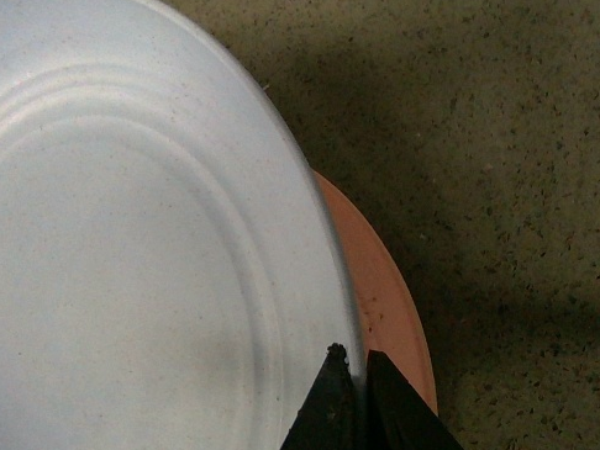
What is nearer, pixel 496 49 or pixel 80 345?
pixel 80 345

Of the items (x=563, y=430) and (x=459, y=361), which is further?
(x=459, y=361)

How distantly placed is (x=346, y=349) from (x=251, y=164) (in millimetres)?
52

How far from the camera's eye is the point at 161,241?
5.48 inches

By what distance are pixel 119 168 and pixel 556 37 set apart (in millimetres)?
172

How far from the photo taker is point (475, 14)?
0.709 feet

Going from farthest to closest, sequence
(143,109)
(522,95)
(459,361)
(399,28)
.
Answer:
(399,28) > (522,95) > (459,361) > (143,109)

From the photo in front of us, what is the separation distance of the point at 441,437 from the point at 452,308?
114 mm

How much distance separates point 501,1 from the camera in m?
0.21

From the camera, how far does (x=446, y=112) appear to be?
20.8 cm

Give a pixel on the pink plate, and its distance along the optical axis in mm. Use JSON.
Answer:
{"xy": [396, 326], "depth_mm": 162}

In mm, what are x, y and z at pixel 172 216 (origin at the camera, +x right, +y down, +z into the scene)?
(-36, -2, 139)

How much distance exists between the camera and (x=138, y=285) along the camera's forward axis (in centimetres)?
14.0

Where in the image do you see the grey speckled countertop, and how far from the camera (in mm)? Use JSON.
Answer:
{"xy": [550, 139], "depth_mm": 185}

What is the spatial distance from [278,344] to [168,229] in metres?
0.05

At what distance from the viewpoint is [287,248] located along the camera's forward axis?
0.12 meters

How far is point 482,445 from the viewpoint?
0.535ft

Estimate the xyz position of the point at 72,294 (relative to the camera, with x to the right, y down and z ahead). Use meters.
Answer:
(-0.070, 0.021, 0.149)

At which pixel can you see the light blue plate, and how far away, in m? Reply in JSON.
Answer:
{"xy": [95, 289], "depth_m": 0.146}

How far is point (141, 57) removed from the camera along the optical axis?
0.453ft
